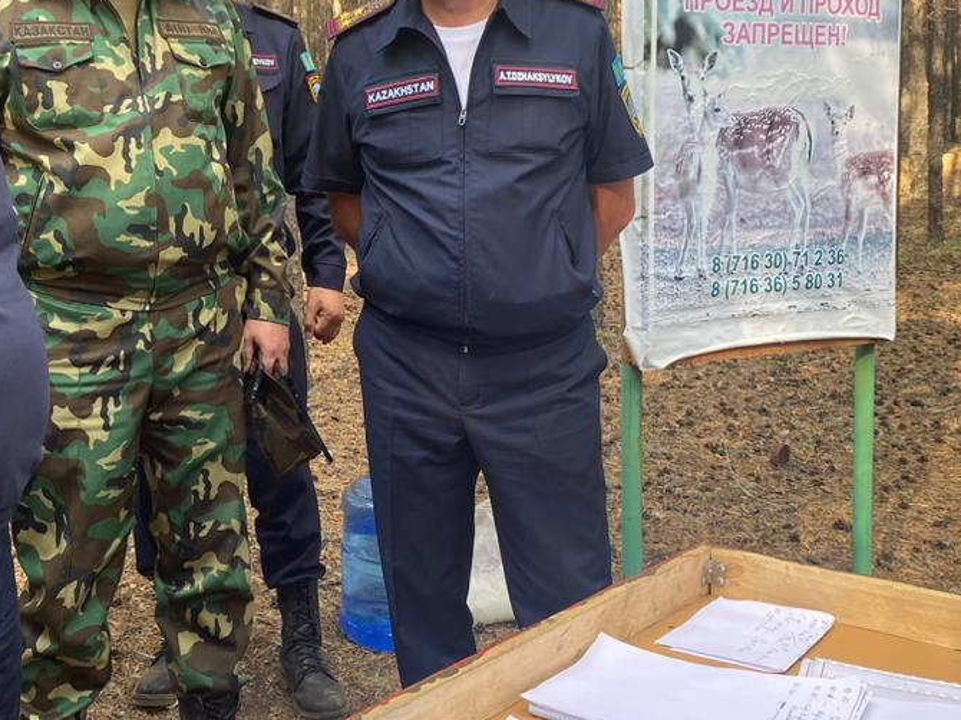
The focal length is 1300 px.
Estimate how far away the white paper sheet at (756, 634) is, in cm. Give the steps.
Opposite edges: (656, 642), (834, 618)
Real size ≈ 27.2 cm
Apparent size = √((834 - 656)² + (642 - 618)²) = 180 px
Distance = focal length · real size / apparent size = 1300 · 27.2 / 180 = 196.4 cm
